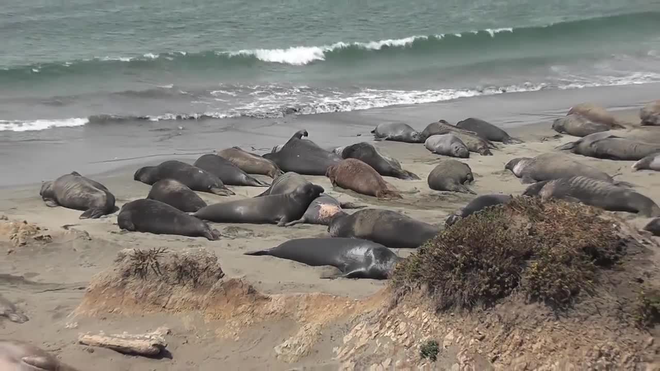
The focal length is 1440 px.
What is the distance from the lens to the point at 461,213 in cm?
1553

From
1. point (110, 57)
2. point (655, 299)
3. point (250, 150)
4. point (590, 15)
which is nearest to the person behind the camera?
point (655, 299)

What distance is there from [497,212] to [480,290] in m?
1.42

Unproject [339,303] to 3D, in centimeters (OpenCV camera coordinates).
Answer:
(6, 84, 1024)

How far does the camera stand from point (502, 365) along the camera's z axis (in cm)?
816

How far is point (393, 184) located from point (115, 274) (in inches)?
380

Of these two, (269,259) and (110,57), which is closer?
(269,259)

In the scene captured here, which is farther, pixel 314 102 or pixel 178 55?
pixel 178 55

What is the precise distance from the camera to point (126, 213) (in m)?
15.9

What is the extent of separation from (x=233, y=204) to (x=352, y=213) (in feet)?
6.42

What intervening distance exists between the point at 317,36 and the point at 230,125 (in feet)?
78.9

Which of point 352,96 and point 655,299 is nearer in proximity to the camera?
point 655,299

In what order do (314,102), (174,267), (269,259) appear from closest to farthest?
(174,267) < (269,259) < (314,102)

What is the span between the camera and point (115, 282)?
1083 cm

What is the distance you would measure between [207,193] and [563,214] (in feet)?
34.2

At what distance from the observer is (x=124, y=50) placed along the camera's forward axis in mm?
46812

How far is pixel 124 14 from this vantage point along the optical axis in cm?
5947

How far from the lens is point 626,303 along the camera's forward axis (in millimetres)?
8187

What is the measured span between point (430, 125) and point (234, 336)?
689 inches

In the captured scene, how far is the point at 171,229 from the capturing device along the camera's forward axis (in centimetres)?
1548

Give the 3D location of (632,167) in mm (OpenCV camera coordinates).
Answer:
(4321, -254, 20516)

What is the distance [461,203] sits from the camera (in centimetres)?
1806

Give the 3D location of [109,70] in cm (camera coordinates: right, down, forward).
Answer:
(-644, -334, 4191)
